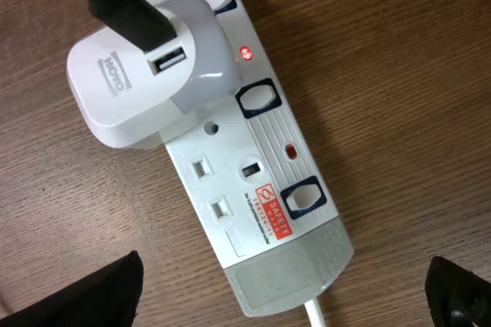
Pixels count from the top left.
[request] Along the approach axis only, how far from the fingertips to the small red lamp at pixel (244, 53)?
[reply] Something like 8.5 cm.
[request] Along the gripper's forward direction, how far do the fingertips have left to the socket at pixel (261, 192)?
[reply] 5.6 cm in the pointing direction.
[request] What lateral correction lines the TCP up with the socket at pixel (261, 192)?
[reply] Should be 1.2 cm left.
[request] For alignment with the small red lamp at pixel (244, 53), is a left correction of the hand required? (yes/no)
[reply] yes
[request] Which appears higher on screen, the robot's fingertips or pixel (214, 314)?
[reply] In the photo, the robot's fingertips appear higher than pixel (214, 314).
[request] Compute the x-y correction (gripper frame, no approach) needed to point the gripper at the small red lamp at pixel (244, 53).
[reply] It's 2.1 cm left and 6.0 cm up.
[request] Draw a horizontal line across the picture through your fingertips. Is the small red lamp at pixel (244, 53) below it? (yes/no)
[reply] No.
